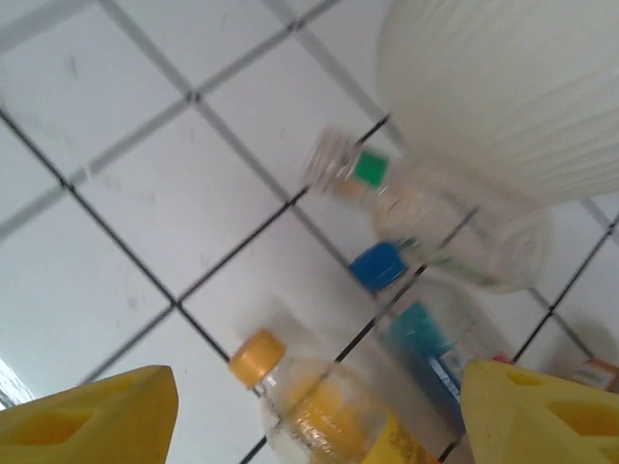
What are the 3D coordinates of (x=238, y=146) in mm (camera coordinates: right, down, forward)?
(-49, -60, 282)

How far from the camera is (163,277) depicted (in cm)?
25.4

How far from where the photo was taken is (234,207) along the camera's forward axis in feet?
0.898

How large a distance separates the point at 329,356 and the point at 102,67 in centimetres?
24.6

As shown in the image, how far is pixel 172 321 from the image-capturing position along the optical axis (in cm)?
25.1

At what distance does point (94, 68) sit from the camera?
0.269m

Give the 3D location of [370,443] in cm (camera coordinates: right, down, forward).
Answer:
(3.1, 10.8, 20.6)

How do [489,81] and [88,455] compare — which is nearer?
[88,455]

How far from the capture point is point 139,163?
0.867 ft

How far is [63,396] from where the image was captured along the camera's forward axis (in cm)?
7.4

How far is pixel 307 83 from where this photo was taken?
30.5 cm

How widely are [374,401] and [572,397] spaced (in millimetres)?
170

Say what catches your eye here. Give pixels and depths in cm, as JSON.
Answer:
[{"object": "yellow-capped bottle", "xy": [319, 426], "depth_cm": 21.0}, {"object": "green-capped bottle", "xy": [432, 210], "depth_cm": 30.9}, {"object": "blue-capped bottle", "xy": [422, 323], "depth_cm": 24.3}]

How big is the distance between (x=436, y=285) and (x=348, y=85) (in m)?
0.164

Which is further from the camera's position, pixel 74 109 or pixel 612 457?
pixel 74 109

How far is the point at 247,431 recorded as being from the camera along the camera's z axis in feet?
0.816

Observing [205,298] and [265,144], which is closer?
[205,298]

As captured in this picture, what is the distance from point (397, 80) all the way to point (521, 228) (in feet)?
0.502
